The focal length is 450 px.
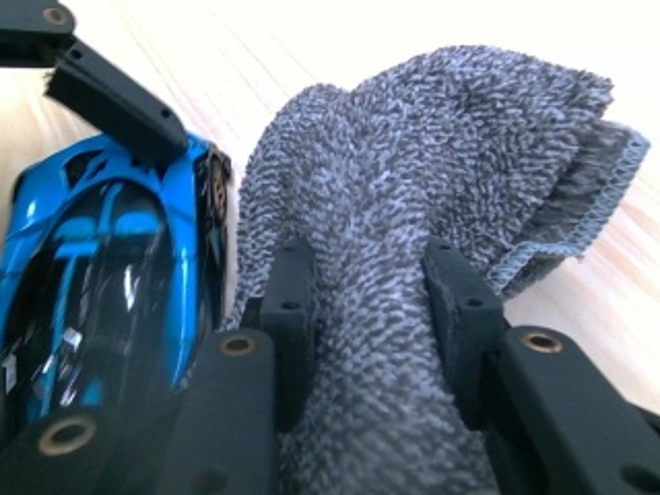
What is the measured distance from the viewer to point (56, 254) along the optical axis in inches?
4.79

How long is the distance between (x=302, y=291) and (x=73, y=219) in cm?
9.7

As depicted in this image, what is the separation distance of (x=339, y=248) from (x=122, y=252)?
68 mm

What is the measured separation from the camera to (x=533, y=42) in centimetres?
19.4

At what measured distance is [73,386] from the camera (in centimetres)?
10.7

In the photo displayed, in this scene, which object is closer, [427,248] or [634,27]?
[427,248]

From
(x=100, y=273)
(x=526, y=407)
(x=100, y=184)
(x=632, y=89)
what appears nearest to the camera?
(x=526, y=407)

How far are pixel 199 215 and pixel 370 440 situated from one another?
3.61 inches

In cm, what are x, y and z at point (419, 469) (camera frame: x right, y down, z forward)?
(1.3, 3.3, 6.6)

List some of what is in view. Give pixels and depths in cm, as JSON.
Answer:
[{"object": "car", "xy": [97, 279], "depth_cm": 11.7}, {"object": "grey terry cloth", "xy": [425, 155], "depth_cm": 10.0}]

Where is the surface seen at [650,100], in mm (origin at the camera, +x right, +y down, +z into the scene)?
(127, -59, 178)

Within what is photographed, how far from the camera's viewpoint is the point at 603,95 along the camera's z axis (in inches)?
3.82

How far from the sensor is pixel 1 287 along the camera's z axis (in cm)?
13.1

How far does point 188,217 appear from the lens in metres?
0.14

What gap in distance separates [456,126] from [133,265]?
9.2cm

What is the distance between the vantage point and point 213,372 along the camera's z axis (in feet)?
0.20

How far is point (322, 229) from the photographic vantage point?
96mm

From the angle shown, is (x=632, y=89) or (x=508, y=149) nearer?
(x=508, y=149)
